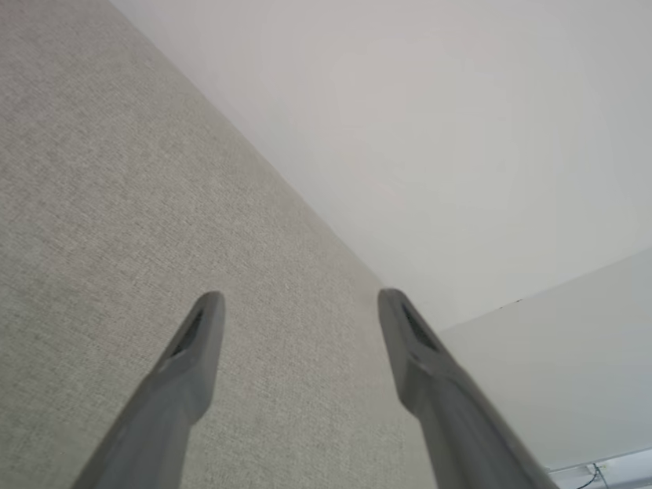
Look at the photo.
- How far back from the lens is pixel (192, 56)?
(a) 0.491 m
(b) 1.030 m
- (a)
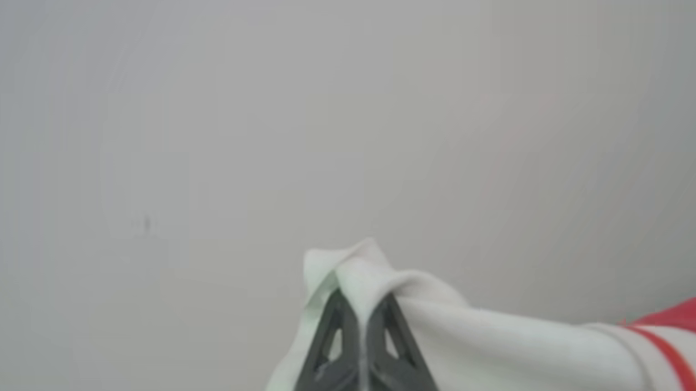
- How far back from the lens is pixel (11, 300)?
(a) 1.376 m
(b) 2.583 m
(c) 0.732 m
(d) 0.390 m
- (d)
